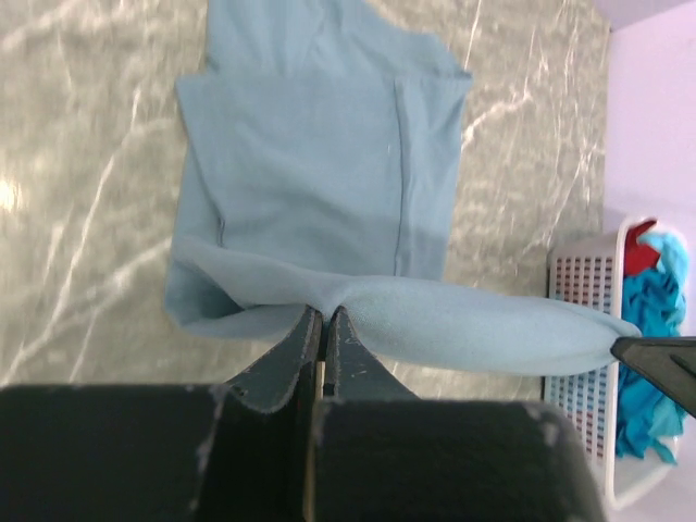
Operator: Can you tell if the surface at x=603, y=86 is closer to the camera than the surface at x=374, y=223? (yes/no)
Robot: no
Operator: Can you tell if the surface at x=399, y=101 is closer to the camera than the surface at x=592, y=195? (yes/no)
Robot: yes
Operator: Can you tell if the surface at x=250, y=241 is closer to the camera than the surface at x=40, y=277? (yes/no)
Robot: no
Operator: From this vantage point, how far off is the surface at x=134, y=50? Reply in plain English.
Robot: The camera is separated from the surface at x=134, y=50 by 26.4 centimeters.
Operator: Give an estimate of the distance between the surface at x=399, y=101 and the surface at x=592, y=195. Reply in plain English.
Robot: The distance separating the surface at x=399, y=101 and the surface at x=592, y=195 is roughly 43.3 centimeters.
